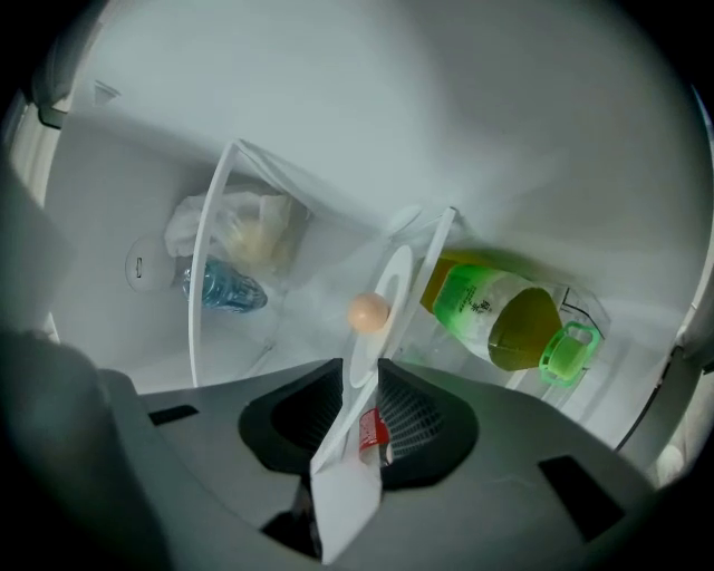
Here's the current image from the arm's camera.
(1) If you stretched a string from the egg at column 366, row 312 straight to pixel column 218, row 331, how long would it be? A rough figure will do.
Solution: That's roughly 490 millimetres.
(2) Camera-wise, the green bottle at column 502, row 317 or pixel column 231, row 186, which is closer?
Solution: The green bottle at column 502, row 317 is closer.
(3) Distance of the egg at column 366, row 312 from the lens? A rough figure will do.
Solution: That's 156 millimetres.
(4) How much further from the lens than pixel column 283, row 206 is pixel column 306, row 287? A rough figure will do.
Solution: 169 millimetres farther.
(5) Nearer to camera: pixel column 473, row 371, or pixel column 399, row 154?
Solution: The nearer one is pixel column 399, row 154.
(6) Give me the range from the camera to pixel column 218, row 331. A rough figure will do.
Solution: I'd estimate 395 millimetres.
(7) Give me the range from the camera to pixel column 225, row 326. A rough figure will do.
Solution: 419 millimetres from the camera.
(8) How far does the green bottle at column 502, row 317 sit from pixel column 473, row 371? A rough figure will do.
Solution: Approximately 336 millimetres.
